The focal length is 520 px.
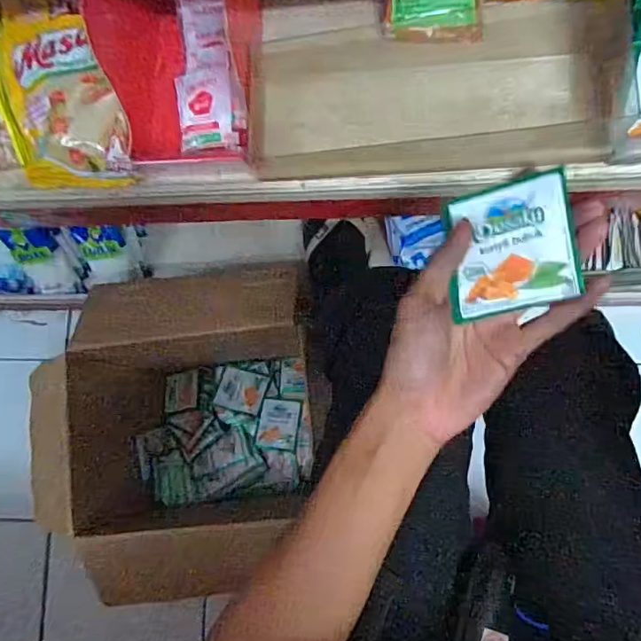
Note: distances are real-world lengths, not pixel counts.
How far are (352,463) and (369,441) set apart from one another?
0.018m

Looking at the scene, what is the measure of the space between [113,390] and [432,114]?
62.6 centimetres

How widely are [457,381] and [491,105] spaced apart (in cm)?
28.9

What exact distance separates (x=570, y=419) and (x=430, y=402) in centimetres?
16.8

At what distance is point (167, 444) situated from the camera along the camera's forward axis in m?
0.887

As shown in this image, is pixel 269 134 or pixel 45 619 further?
pixel 45 619

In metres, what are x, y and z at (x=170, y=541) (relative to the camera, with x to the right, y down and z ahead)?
(-0.206, 0.312, 0.719)

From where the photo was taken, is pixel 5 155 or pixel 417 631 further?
pixel 5 155

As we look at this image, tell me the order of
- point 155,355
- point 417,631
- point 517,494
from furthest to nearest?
point 155,355
point 517,494
point 417,631

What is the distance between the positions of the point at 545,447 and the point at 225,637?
27.3 centimetres

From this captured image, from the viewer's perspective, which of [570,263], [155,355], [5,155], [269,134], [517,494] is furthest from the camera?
[155,355]

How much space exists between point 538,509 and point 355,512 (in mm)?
163

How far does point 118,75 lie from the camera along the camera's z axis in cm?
46.5

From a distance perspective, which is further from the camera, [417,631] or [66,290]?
[66,290]

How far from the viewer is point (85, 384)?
2.587 feet

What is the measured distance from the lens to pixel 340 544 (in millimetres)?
326

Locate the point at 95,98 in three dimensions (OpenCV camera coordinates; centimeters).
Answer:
(-19.7, -19.4, 49.1)

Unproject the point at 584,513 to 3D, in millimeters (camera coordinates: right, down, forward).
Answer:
(209, 153, 382)

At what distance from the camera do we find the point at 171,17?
52.9 cm

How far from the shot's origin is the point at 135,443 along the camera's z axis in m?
0.867

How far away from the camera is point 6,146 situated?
51.7 centimetres

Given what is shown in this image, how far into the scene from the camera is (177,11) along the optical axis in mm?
508

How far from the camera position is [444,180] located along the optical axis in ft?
1.511
